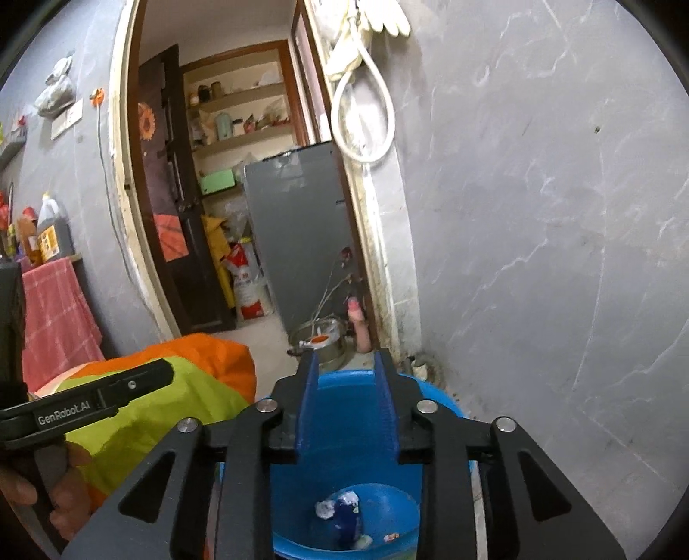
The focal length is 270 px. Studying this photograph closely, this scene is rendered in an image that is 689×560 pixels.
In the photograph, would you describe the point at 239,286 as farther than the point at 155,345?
Yes

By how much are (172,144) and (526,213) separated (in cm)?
171.1

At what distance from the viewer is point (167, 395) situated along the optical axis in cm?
22.0

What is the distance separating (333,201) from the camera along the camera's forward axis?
3.627 feet

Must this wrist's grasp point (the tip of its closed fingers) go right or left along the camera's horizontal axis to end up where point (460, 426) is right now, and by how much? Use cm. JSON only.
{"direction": "right", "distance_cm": 3.7}

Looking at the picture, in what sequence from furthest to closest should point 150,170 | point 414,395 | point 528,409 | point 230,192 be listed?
point 230,192 > point 150,170 > point 528,409 > point 414,395

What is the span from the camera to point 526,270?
390mm

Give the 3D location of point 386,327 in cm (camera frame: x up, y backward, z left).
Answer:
(-13.8, -90.1, -15.2)

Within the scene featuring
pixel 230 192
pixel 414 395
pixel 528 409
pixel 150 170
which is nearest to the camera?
pixel 414 395

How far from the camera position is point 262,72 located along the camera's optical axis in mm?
1559

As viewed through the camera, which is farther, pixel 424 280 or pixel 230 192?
pixel 230 192

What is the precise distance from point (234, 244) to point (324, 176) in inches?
35.00

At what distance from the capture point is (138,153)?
60.3 centimetres

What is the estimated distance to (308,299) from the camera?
3.857ft

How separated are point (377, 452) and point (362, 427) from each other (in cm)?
6.7

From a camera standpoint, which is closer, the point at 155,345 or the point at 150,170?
the point at 155,345

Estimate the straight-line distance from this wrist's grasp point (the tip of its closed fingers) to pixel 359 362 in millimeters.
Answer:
942

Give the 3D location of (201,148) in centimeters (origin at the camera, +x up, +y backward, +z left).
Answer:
(103.4, -157.9, 105.1)

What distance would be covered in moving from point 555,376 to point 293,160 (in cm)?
112.9

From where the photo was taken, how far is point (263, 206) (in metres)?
1.025

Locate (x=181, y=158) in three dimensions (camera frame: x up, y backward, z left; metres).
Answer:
(0.777, -1.247, 0.970)

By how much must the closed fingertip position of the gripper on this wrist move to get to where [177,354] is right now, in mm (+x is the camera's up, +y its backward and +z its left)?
(-52, -162, 217)

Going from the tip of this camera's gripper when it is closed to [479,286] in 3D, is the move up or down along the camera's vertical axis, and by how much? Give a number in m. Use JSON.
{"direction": "up", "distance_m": 0.038}

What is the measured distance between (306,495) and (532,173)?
0.653 meters

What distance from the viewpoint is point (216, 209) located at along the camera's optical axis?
1649mm

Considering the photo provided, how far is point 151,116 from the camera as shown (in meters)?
1.043

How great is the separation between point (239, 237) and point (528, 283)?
1662 millimetres
